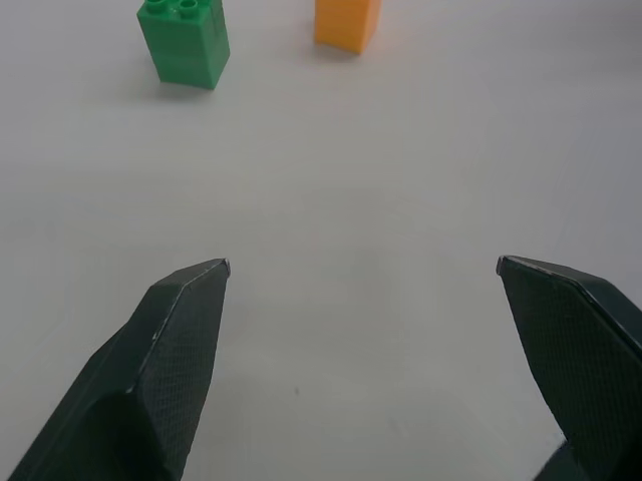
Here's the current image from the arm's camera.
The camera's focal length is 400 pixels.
Query: I'm trying to figure out if the green cube at (x=184, y=39) or pixel (x=595, y=292) is closer to the camera. Which?
Result: Between pixel (x=595, y=292) and the green cube at (x=184, y=39), the nearer to the camera turns out to be pixel (x=595, y=292).
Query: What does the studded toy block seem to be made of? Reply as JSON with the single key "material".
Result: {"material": "plastic"}
Query: I want to know how far the orange-yellow cube at (x=345, y=23) is from the camera. (in cm)
Result: As far as I can tell, the orange-yellow cube at (x=345, y=23) is 20.9 cm from the camera.
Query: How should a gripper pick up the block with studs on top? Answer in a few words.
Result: Grip opposite sides, below the studs.
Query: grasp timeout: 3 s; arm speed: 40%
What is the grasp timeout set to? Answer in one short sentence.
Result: The grasp timeout is set to 3 s.
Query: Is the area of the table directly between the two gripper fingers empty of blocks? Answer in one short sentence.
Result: Yes, there are no blocks between the gripper fingers.
